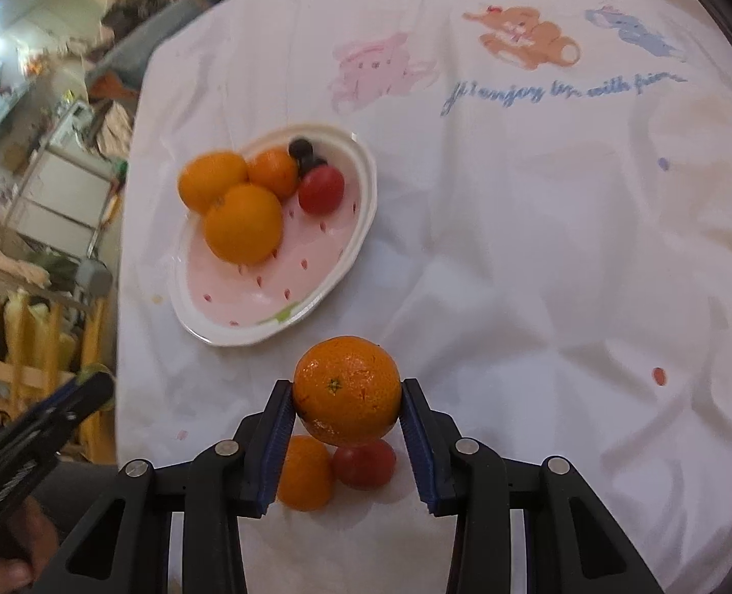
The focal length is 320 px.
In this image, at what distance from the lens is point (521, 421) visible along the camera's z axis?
13.2 centimetres

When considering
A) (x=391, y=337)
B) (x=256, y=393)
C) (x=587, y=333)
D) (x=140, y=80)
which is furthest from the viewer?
(x=140, y=80)

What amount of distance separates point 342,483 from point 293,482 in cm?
2.7

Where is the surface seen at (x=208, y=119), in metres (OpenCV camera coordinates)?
(-0.208, -0.243, 0.336)

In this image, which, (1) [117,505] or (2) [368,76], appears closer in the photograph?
(1) [117,505]

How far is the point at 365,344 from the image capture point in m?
0.123

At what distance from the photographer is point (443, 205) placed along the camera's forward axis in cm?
18.9

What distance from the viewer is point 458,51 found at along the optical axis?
219 mm

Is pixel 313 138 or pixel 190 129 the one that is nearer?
pixel 313 138

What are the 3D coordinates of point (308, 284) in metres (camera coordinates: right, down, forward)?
(-0.039, -0.009, 0.214)

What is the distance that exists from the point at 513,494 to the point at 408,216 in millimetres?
173

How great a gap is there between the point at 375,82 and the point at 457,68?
0.082 meters

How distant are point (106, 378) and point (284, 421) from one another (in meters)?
0.122

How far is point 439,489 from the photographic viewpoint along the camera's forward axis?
0.065 metres

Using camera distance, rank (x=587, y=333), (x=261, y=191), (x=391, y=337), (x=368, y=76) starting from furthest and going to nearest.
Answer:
(x=368, y=76) → (x=261, y=191) → (x=391, y=337) → (x=587, y=333)

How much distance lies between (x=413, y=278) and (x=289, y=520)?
16.9cm

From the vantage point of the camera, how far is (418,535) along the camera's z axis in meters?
0.123

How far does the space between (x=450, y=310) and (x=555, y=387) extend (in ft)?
0.231

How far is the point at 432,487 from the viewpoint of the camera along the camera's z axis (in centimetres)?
6.6

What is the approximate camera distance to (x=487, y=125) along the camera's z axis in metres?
0.190

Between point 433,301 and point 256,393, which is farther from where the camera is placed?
point 256,393

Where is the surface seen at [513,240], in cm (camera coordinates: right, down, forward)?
(8.4, -3.3, 16.4)

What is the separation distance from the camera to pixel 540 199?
16.3cm
